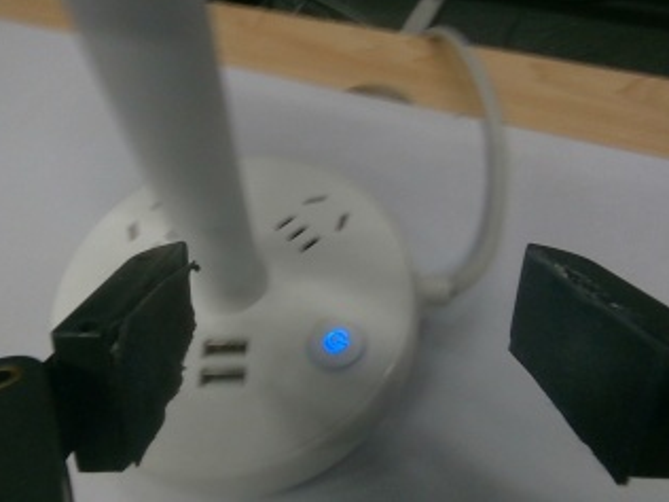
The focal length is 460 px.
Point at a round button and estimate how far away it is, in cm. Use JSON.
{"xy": [335, 344], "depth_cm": 13.3}
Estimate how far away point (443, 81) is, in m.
0.278
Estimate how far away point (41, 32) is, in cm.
29.9
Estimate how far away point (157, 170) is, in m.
0.097
